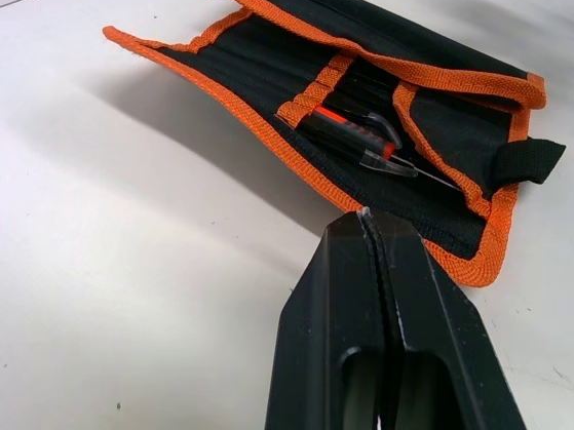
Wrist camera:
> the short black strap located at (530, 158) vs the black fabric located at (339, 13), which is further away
black fabric
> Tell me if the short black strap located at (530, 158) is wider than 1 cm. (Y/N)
Y.
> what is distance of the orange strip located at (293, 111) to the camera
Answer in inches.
6.7
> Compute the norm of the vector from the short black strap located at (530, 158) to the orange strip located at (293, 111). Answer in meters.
0.103
